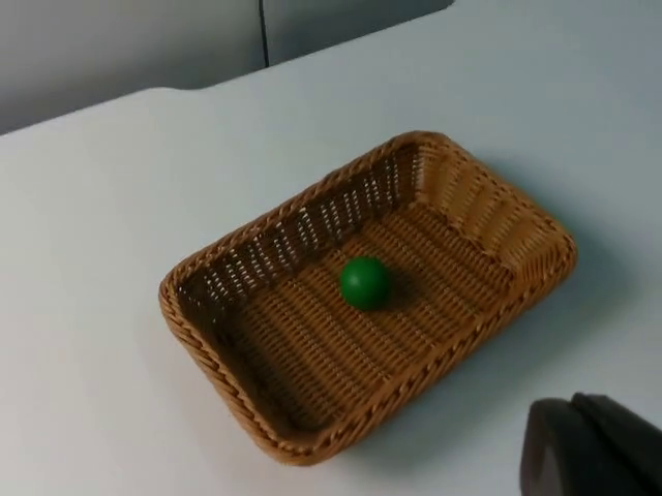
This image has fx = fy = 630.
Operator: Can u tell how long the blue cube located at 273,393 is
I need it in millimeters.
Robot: not found
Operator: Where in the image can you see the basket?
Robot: 497,221
